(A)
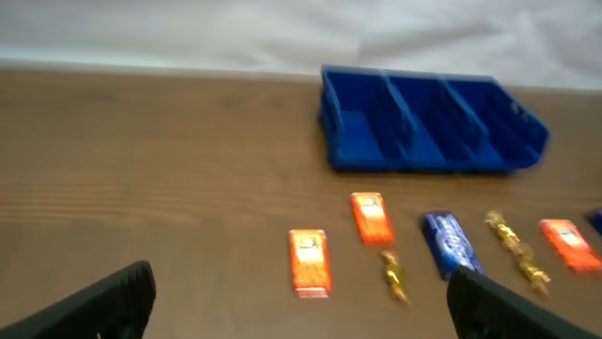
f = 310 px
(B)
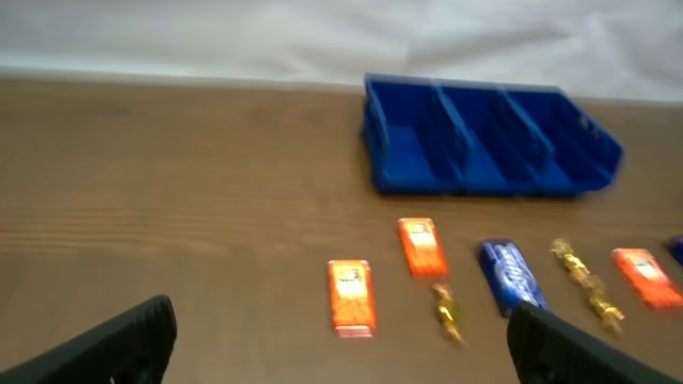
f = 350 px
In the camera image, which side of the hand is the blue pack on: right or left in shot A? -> right
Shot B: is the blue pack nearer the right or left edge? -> right
